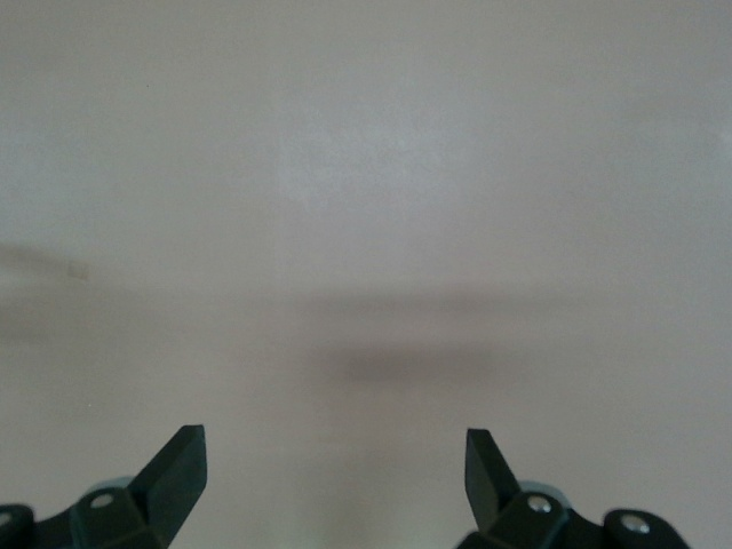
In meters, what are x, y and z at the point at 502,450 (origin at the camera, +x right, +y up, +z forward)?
(0.183, -0.238, 0.604)

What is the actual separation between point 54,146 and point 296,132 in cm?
32.3

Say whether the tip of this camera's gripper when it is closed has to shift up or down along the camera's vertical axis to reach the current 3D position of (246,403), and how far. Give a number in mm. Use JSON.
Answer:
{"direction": "down", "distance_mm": 116}

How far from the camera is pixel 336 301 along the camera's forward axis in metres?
0.586

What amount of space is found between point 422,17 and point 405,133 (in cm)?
13.8

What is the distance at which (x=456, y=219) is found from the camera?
56.5 cm

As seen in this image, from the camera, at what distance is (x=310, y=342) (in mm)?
595

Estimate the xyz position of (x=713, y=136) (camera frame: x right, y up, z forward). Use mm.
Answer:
(421, 171, 536)

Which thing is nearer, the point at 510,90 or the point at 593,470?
the point at 510,90

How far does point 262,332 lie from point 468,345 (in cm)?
27.6

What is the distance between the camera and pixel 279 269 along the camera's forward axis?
584 millimetres

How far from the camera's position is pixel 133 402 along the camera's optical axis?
24.39 inches

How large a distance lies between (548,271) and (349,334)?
27.1 cm

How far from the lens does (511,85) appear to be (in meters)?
0.540

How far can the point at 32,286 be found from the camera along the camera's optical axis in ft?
1.979

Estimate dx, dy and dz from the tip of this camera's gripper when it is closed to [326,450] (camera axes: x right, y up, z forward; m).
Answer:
(-0.048, -0.183, 0.452)

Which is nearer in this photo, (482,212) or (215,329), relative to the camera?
(482,212)

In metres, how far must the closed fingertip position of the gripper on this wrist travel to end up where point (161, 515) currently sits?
0.064

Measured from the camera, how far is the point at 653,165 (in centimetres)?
54.4

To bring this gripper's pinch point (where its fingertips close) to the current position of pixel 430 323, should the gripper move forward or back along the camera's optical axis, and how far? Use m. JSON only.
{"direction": "forward", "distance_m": 0.421}

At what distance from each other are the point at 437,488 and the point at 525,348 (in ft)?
0.765

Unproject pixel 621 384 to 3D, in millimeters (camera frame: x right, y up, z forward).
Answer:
(336, -145, 584)

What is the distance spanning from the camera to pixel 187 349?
23.83 inches

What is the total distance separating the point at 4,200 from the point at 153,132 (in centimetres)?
23.0
